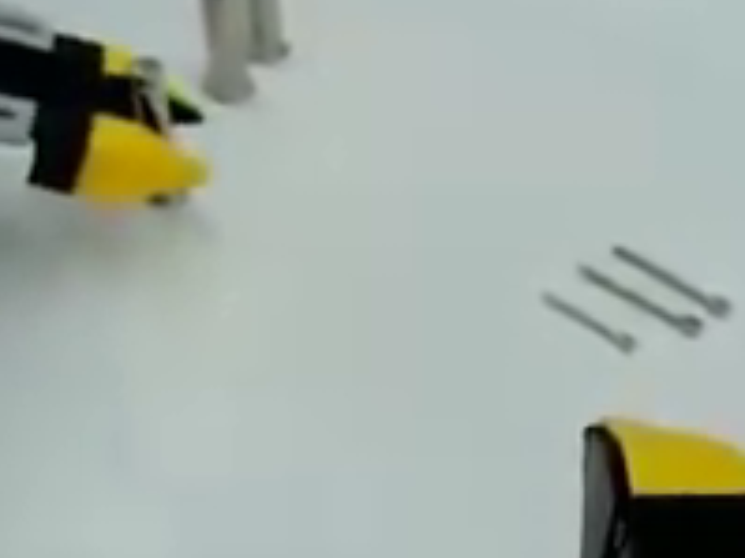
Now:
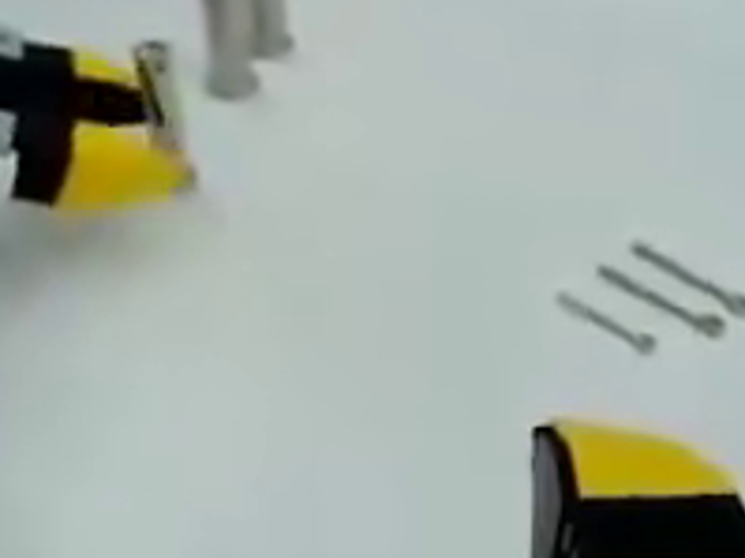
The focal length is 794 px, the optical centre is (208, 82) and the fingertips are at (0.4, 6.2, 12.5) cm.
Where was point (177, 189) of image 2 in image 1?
[190, 183]
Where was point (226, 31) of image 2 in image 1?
[223, 37]
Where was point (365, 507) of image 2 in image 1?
[364, 497]
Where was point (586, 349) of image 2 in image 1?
[573, 348]
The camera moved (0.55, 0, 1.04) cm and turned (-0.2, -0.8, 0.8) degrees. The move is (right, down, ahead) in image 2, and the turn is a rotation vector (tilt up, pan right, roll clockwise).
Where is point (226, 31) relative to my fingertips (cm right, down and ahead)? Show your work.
Match in image 1: (223, 37)
Lens distortion: too large to triangulate
Depth by eye: about 36.3 cm
Right of the camera = (x - centre x) * depth / focal length = (226 - 208) * 36.3 / 794 = 0.8 cm
Down from the camera = (y - centre y) * depth / focal length = (31 - 82) * 36.3 / 794 = -2.3 cm
Offset = (right, down, depth) - fingertips = (0.8, -2.3, 36.3) - (0.4, 6.2, 12.5) = (0.4, -8.5, 23.8) cm
Between the fingers? no
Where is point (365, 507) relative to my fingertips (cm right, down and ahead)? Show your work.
Match in image 1: (364, 497)
Lens distortion: too large to triangulate
Depth by eye: about 18.8 cm
Right of the camera: about 4.2 cm
Down from the camera: about 11.4 cm
Offset = (right, down, depth) - fingertips = (4.2, 11.4, 18.8) - (0.4, 6.2, 12.5) = (3.8, 5.2, 6.3) cm
Between the fingers? no
